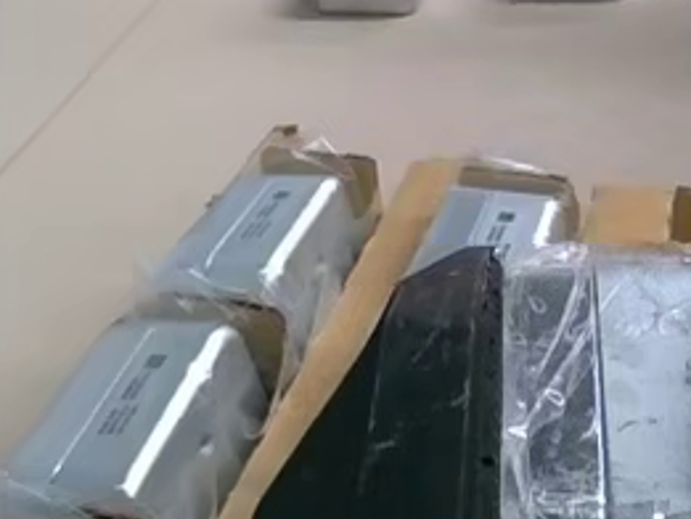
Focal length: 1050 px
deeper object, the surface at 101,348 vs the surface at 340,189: The surface at 340,189
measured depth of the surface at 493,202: 0.205m
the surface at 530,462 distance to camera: 0.082m
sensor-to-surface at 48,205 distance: 0.313m
